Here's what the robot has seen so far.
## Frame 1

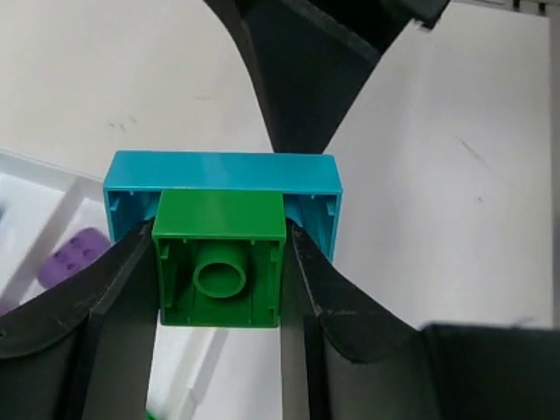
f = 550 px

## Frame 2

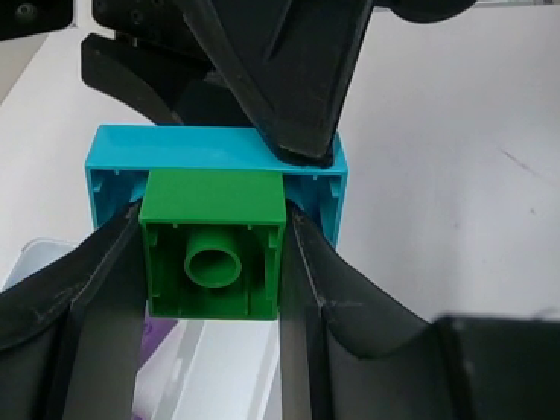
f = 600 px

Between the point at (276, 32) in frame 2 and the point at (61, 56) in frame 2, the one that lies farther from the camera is the point at (61, 56) in frame 2.
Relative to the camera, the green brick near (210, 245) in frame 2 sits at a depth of 132 millimetres.
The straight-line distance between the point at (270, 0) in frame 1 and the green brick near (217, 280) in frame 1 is 125 millimetres.
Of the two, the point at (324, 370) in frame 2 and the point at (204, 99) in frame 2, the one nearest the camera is the point at (324, 370) in frame 2.
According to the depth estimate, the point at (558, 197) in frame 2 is 519 millimetres from the camera.
